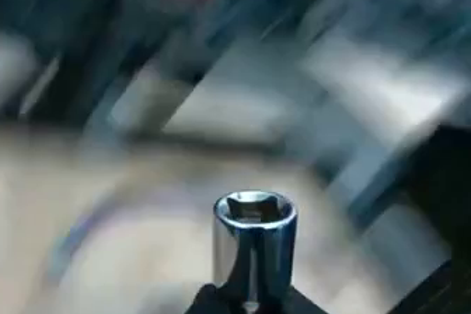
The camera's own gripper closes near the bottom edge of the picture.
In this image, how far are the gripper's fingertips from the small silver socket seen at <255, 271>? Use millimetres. ~24 mm
